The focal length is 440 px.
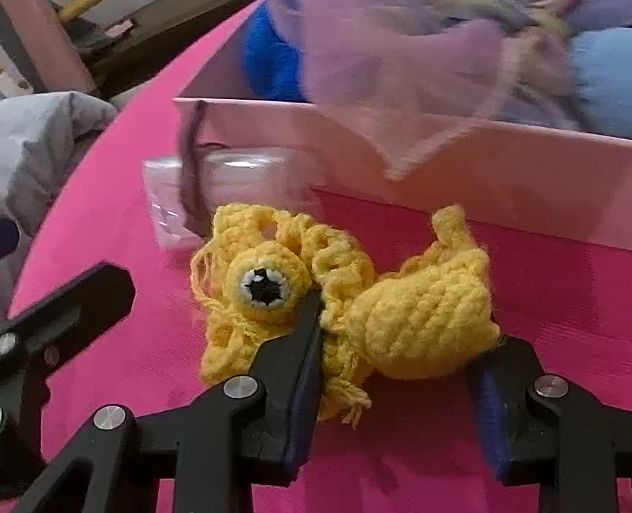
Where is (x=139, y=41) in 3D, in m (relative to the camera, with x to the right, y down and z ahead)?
(-0.603, -0.663, 1.245)

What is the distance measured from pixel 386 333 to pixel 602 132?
0.100 metres

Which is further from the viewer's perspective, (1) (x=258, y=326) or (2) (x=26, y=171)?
(2) (x=26, y=171)

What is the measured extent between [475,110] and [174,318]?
5.25 inches

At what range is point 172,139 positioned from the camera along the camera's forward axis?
0.240 metres

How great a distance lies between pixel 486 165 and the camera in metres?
0.112

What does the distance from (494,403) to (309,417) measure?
0.035 m

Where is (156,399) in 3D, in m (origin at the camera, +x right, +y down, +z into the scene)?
(-0.060, 0.054, 0.153)

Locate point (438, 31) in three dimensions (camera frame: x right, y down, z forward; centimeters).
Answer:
(3.2, -6.0, 10.5)

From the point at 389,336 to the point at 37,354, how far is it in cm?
10.4

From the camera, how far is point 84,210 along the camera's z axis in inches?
9.40

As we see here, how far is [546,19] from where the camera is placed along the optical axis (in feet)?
0.407

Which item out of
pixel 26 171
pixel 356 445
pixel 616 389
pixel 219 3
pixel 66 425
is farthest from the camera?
pixel 219 3

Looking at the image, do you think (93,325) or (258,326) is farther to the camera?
(93,325)

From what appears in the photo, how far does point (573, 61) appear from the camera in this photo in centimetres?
11.9

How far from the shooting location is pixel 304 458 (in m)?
0.076

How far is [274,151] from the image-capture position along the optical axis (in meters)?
0.148

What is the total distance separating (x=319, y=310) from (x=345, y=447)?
0.151 ft

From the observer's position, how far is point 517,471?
0.063m

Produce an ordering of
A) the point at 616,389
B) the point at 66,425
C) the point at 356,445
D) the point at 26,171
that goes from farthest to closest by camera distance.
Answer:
the point at 26,171
the point at 66,425
the point at 356,445
the point at 616,389

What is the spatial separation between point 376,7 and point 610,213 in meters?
0.085

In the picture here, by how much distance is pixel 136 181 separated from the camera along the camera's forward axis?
9.11 inches

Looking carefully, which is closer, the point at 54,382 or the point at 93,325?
the point at 93,325
